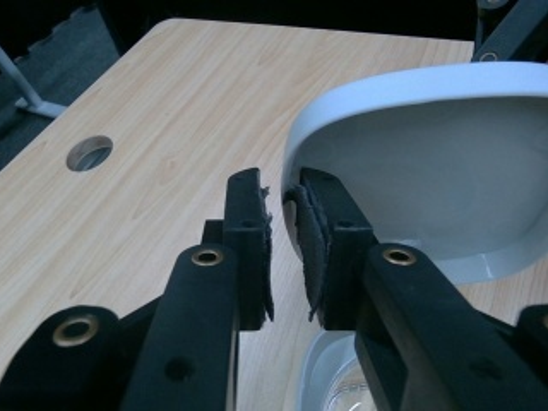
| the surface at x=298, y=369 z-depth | 22 centimeters. |
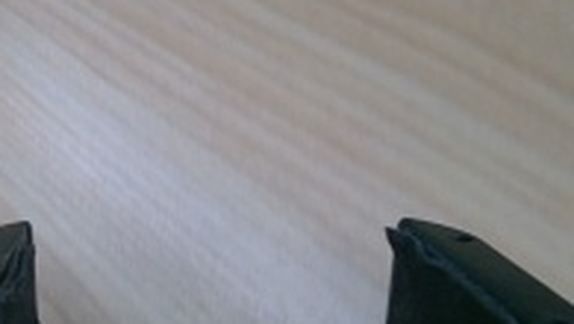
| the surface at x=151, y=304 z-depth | 12 centimeters. |
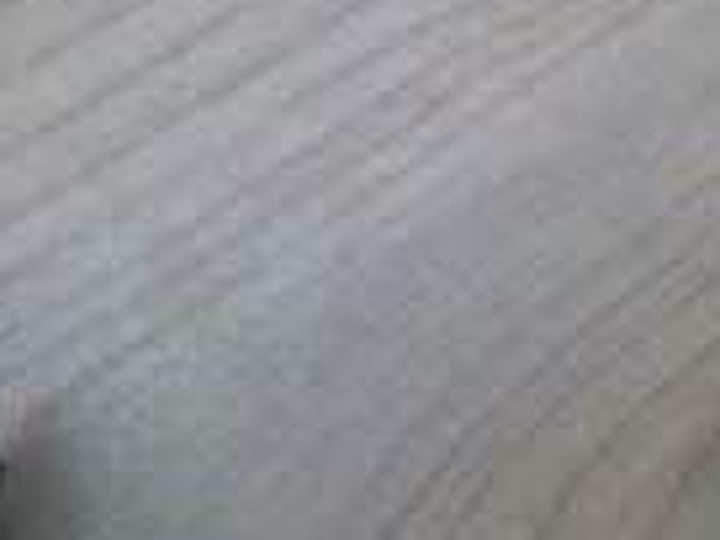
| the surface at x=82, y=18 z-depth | 13 centimeters. |
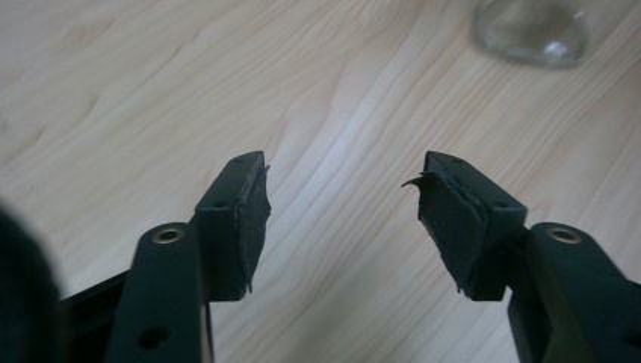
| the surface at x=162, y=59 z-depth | 21 centimeters. |
